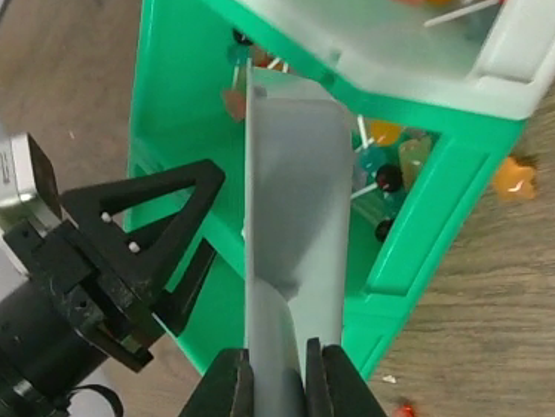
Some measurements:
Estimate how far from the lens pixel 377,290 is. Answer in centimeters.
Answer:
28.1
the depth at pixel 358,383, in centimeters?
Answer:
7.9
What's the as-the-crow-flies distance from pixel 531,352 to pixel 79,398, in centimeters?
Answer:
69.8
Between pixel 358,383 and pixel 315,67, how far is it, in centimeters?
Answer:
15.6
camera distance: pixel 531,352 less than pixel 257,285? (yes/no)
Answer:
No
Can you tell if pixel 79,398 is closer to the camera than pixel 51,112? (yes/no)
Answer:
No
